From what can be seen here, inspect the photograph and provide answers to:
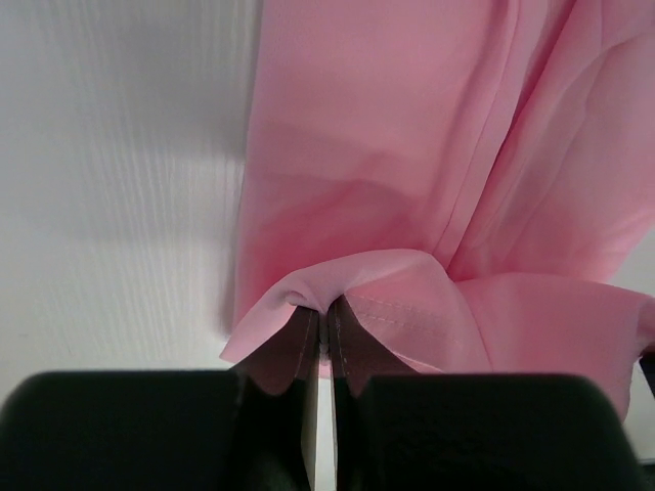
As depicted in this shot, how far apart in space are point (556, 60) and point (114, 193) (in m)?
0.186

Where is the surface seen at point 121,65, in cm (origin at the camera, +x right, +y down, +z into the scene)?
(-6.8, -6.4, 14.1)

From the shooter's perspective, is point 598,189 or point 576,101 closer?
point 576,101

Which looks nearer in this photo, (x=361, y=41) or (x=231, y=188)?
(x=361, y=41)

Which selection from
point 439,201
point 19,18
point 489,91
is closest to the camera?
point 19,18

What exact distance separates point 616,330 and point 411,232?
0.095 meters

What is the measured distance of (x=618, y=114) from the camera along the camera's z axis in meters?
0.164

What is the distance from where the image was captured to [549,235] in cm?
19.6

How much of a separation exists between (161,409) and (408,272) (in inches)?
5.56

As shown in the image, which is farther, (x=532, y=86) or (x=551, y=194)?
(x=551, y=194)

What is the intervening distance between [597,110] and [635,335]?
94 millimetres

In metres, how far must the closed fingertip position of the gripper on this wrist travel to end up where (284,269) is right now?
0.042

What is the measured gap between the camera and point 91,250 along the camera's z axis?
0.616 ft

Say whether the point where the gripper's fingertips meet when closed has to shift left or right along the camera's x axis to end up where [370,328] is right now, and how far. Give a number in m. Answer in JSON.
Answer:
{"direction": "right", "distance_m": 0.021}

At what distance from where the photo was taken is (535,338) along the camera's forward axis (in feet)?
0.585

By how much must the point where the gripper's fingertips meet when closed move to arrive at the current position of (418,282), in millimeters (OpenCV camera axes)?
(42, -4, 13)

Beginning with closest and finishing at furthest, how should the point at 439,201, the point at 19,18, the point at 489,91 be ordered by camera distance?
the point at 19,18 → the point at 489,91 → the point at 439,201

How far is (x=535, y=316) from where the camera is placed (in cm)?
18.2

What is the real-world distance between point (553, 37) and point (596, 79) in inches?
1.01

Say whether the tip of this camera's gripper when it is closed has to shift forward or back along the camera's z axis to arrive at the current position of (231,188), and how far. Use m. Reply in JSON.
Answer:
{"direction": "forward", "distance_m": 0.026}

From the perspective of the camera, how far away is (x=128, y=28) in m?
0.134

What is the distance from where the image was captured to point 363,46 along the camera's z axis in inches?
5.62

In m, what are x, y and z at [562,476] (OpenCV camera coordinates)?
(0.018, 0.016, 0.028)

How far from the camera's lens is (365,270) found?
151 mm

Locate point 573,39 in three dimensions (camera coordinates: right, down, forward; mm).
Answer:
(97, -79, 149)

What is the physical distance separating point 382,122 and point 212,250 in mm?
98

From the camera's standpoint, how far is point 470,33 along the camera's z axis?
145 mm
